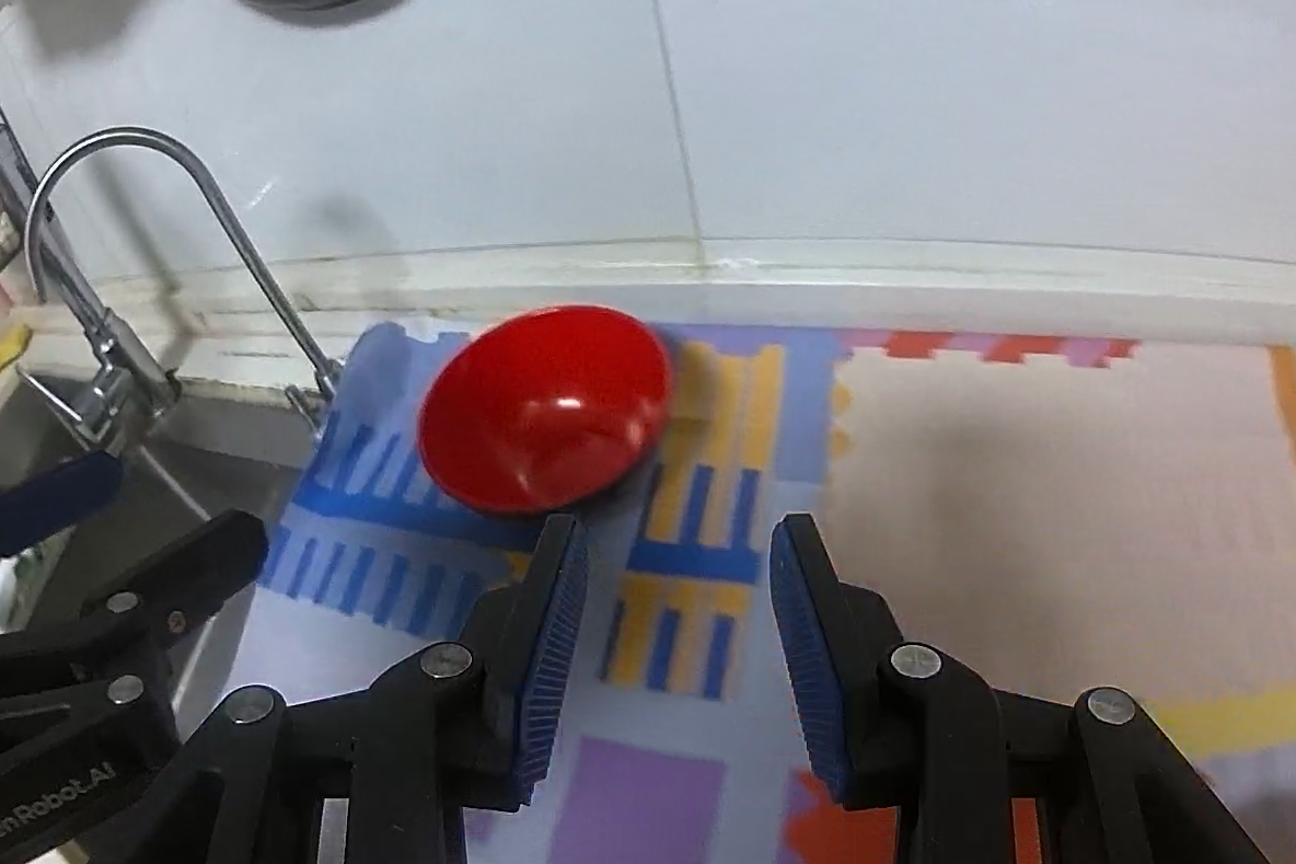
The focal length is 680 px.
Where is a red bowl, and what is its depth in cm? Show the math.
Position in the image: (548, 406)
Endpoints: (504, 322), (585, 497)
Span in the image = √((585 − 504)² + (497 − 322)²) = 193 px
Actual span ≈ 9.8 cm
Distance from the camera = focal length × actual span ÷ span in the image = 680 × 9.8 ÷ 193 = 34.5 cm
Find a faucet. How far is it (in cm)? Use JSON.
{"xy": [111, 386], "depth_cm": 41.9}
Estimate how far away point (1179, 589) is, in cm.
23.4
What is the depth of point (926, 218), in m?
0.331
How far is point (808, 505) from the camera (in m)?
0.310
